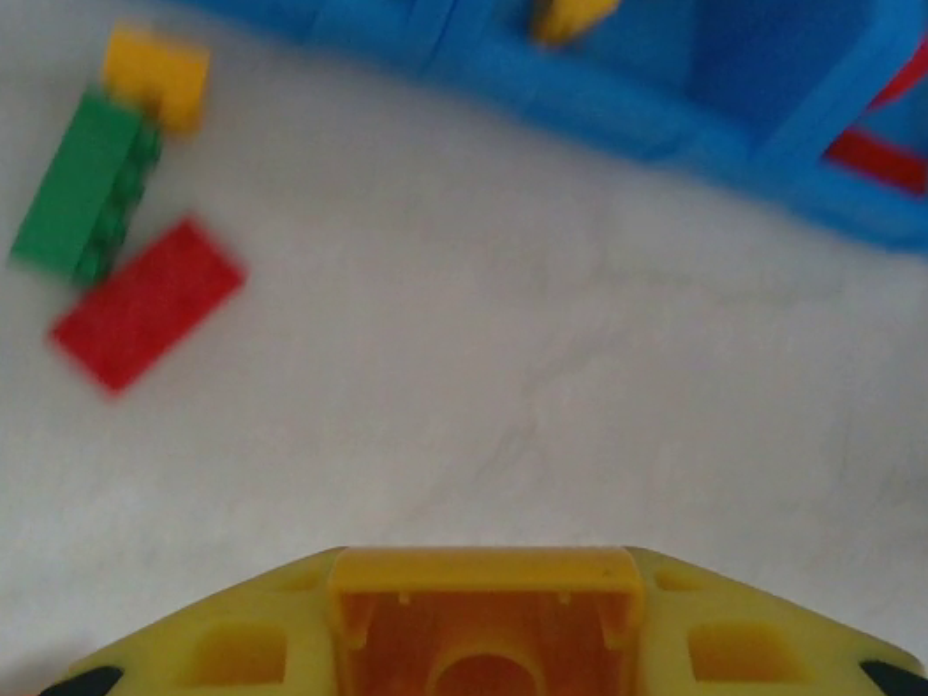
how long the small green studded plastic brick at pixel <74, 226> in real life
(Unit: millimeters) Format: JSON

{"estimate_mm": 60}

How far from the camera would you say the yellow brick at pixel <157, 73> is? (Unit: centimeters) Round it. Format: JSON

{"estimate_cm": 24}

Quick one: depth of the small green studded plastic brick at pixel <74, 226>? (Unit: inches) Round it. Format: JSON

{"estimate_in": 9}

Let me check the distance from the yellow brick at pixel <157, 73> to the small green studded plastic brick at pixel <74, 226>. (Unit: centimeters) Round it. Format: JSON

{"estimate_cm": 6}

